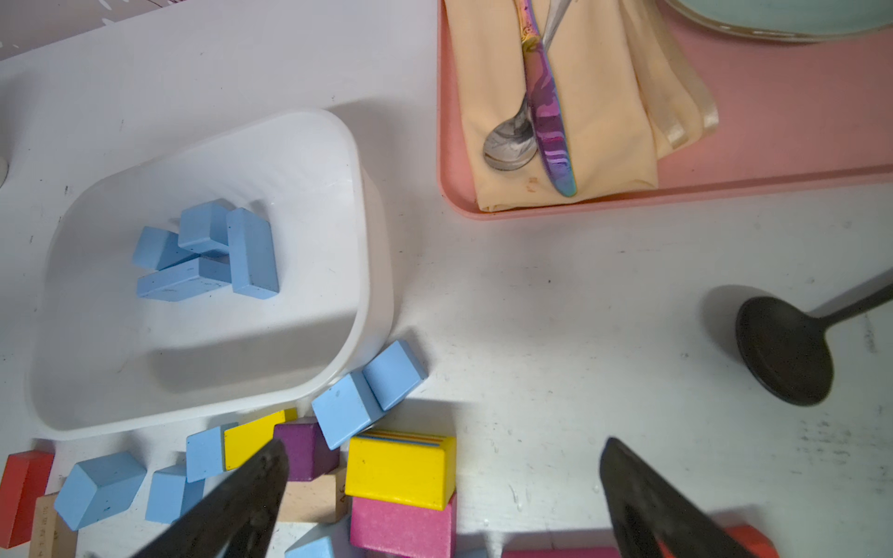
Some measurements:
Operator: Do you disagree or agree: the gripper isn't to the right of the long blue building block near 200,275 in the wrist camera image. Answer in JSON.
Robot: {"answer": "disagree"}
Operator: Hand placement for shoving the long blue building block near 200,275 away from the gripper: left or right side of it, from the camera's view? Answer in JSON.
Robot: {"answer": "right"}
